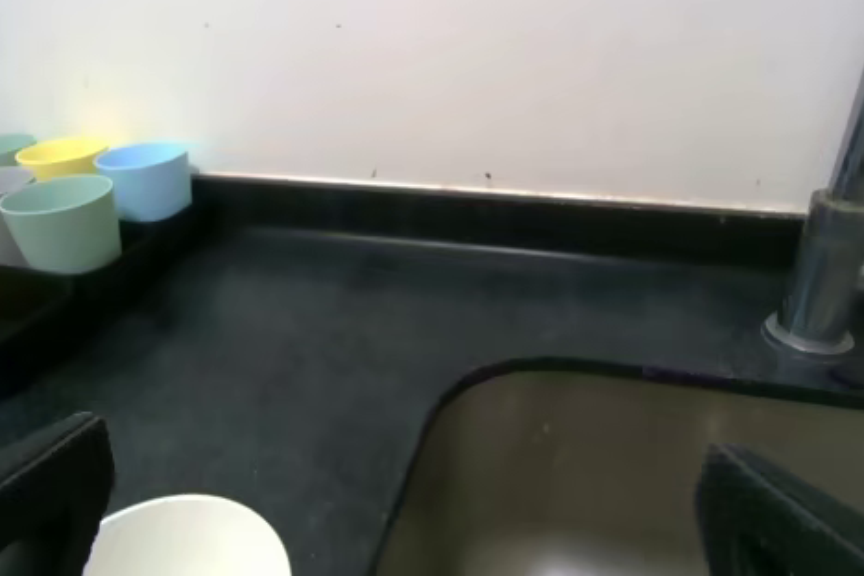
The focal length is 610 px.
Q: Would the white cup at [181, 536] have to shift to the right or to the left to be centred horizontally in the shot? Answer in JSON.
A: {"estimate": "right"}
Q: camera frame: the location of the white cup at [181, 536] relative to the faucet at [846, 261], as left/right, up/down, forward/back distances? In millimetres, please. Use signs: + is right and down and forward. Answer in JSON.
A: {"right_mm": -357, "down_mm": 107, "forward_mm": -125}
